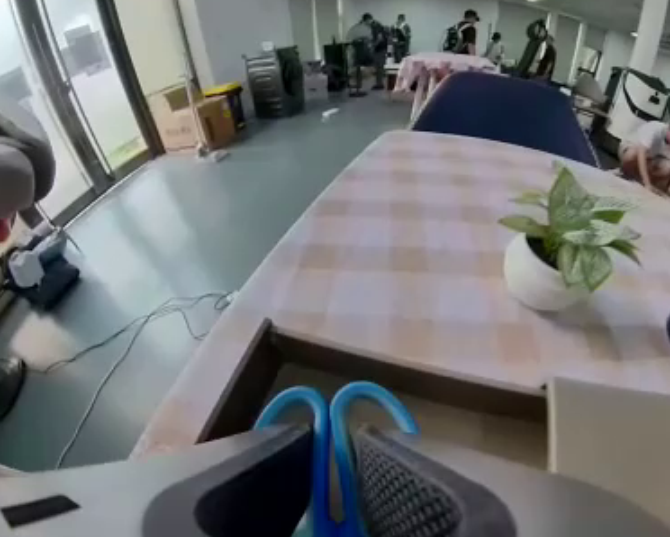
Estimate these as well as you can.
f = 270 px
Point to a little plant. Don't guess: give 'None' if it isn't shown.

column 570, row 253

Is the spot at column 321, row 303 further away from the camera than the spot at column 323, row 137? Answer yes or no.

no

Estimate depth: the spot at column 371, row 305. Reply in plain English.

About 0.6 feet from the camera.

